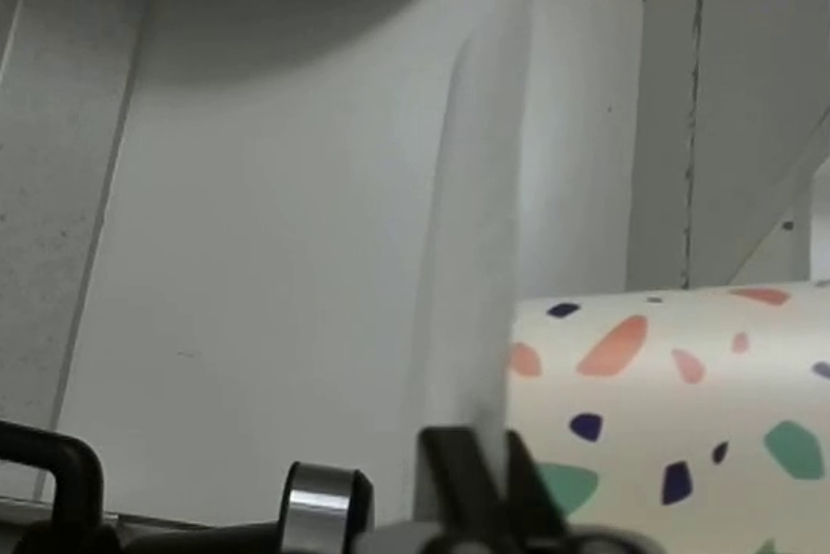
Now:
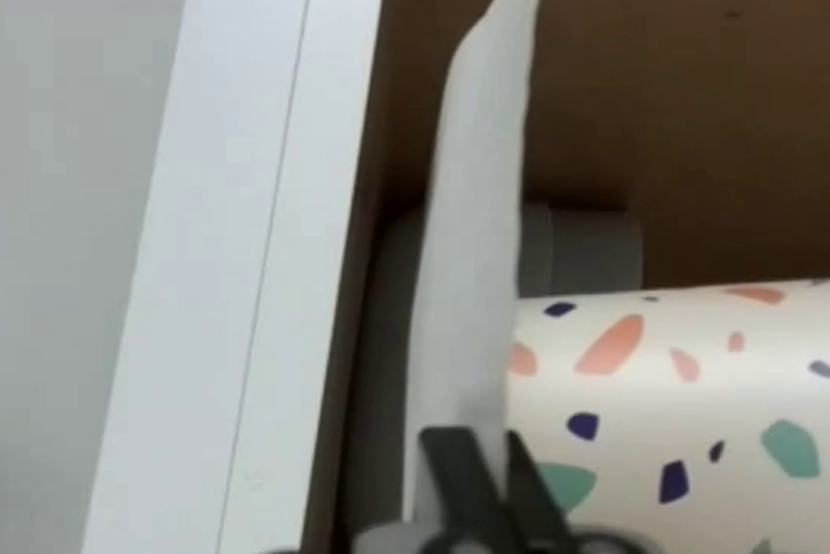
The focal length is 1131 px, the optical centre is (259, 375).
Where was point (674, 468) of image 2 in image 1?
moved
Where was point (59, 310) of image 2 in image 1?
hidden
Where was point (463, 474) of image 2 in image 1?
on the gripper
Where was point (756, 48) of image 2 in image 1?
out of view
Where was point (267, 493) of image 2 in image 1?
out of view
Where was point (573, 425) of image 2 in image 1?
moved
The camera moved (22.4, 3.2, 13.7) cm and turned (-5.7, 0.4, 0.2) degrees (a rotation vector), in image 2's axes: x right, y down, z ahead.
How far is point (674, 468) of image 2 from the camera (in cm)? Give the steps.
Same point in image 1: it moved, so can't triangulate
Depth ≈ 19.2 cm
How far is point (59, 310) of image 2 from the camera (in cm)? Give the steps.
Same point in image 1: hidden, so can't triangulate
Depth ≈ 64.6 cm
